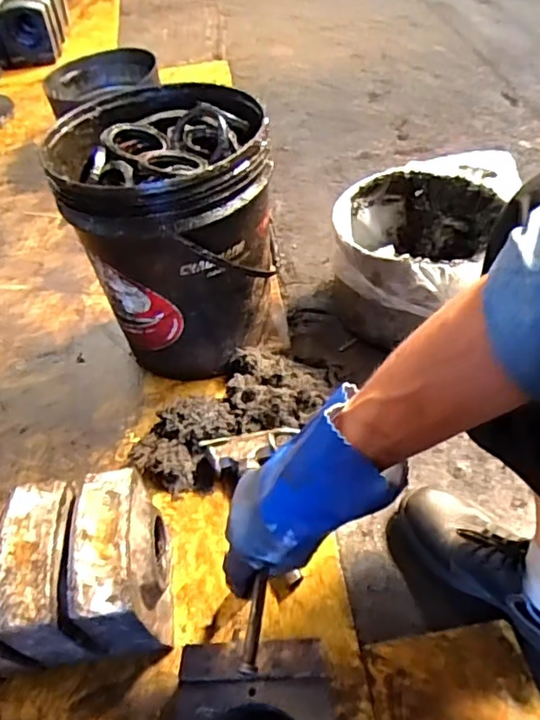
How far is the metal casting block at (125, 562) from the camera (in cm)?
64.8
